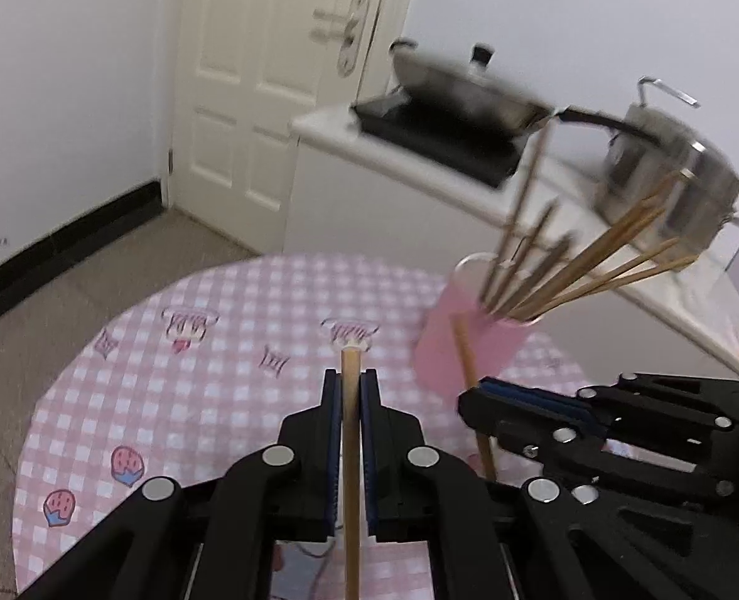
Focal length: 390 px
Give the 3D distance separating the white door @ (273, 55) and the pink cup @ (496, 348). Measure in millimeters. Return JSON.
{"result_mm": 1149}
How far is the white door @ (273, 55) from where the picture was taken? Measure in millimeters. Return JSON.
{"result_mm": 1013}
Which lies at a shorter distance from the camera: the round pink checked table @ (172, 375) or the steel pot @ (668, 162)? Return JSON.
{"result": "round pink checked table"}
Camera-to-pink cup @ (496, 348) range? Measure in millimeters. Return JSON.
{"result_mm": 284}
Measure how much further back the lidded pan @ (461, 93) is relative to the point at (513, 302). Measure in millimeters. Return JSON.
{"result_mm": 289}
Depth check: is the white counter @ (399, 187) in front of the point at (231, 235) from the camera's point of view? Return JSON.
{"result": true}
